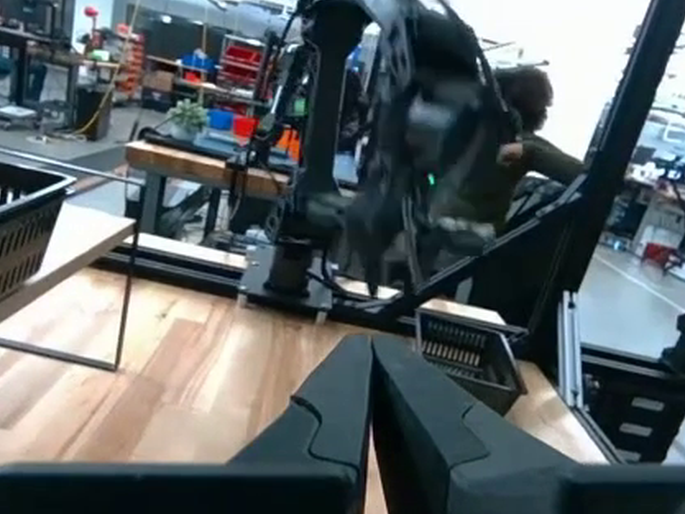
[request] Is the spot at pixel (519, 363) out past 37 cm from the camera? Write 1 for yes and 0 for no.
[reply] 1
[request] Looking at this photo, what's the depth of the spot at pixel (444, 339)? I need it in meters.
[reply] Around 0.724 m.
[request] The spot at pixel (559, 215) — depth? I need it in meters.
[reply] Its depth is about 0.698 m.
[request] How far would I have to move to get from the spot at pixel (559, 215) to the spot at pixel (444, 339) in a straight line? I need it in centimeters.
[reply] 22.0 cm or so.
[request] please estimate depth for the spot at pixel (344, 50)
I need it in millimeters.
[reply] The camera is 639 mm from the spot at pixel (344, 50).
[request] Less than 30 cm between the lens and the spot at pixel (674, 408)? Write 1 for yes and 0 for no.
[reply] 0
